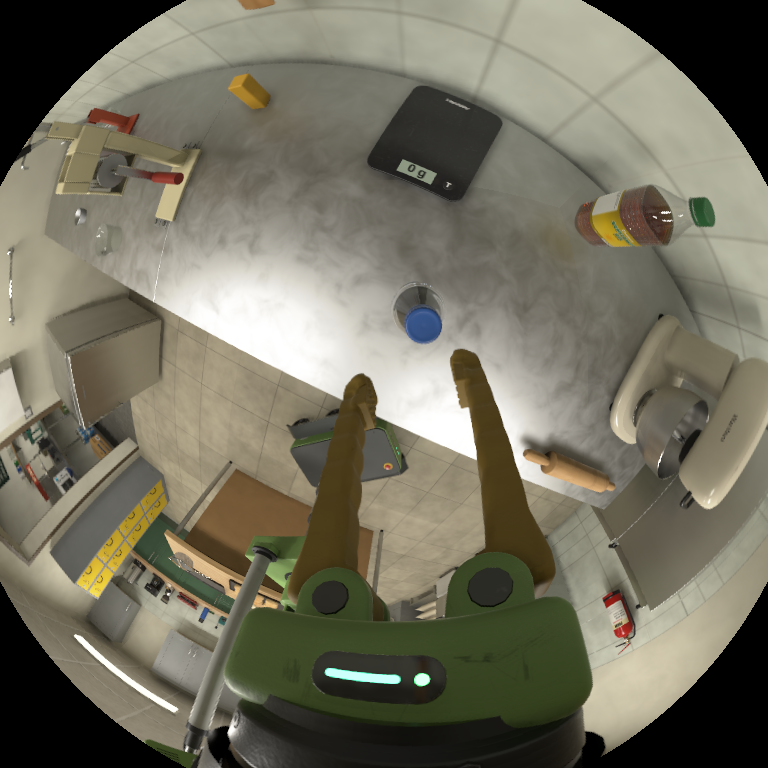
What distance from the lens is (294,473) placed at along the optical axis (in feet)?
5.90

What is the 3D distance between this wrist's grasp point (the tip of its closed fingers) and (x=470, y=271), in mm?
312

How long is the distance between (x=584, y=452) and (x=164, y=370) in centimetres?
252.8

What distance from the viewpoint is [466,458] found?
1.60m

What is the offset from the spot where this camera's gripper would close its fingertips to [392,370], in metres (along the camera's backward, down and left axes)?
(-0.300, -0.022, 0.004)

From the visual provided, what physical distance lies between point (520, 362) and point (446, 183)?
0.34 metres

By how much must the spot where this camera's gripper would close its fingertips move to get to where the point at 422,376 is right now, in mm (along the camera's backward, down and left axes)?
(-300, -11, -51)

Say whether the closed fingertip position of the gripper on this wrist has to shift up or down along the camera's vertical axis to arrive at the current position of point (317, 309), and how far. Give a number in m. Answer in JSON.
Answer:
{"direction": "up", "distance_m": 0.130}

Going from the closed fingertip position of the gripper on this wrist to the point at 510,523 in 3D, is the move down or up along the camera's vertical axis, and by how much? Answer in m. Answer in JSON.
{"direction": "down", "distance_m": 0.037}

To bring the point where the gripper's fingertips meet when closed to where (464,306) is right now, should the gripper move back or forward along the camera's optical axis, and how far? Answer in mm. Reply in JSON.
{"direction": "forward", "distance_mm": 243}

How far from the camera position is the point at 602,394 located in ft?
1.47

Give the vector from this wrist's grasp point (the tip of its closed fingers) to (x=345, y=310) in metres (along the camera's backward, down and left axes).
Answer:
(-0.264, -0.125, 0.086)

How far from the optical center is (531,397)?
468 mm

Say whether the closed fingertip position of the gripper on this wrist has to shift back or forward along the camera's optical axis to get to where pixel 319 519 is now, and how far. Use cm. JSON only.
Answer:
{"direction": "back", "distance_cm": 10.1}

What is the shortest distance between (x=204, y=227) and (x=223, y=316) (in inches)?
8.05

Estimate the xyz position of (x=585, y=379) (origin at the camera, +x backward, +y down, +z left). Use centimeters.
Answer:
(-43.9, -1.0, -42.9)

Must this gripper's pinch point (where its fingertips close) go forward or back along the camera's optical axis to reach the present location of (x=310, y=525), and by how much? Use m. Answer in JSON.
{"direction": "back", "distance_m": 0.102}

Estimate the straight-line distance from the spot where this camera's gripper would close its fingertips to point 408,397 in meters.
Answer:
0.32

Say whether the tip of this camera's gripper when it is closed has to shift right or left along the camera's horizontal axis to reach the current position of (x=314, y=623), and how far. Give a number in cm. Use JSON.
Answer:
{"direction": "left", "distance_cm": 3.1}

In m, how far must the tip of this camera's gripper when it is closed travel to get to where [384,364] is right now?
0.30
